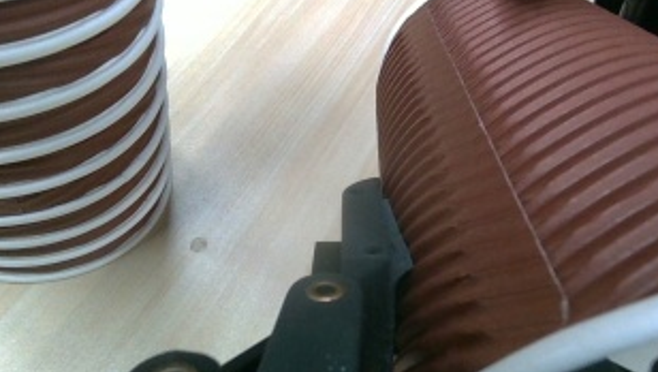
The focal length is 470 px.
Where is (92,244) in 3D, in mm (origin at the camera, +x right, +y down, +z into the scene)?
(-80, 20, 160)

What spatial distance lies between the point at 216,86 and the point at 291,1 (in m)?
0.09

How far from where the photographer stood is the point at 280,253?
195 millimetres

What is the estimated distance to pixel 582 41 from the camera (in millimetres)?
82

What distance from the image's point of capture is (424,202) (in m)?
0.09

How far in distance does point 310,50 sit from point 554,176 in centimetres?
21.7

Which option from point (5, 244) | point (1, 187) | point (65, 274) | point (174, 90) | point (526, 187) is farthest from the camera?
point (174, 90)

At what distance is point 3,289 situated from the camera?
0.16 metres

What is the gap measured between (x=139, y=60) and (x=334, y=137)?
12.4 centimetres

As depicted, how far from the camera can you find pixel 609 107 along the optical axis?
0.223 ft

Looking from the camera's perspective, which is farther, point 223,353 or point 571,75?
point 223,353

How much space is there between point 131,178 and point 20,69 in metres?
0.06

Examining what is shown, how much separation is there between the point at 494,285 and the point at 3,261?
0.497 ft

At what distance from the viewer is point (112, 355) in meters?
0.16

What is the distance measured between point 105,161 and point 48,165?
1.5cm

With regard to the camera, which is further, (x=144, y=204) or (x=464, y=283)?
(x=144, y=204)

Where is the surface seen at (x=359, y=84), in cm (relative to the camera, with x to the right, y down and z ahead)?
(1.8, -5.7, 25.9)

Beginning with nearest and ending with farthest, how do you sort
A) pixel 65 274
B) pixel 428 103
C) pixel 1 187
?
1. pixel 428 103
2. pixel 1 187
3. pixel 65 274

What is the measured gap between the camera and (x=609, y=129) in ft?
0.21

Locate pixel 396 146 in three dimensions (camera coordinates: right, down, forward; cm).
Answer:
(1.5, -0.9, 10.6)

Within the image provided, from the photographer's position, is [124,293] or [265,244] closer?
[124,293]

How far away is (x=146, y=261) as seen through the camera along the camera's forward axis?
18.0cm

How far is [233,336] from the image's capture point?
173mm
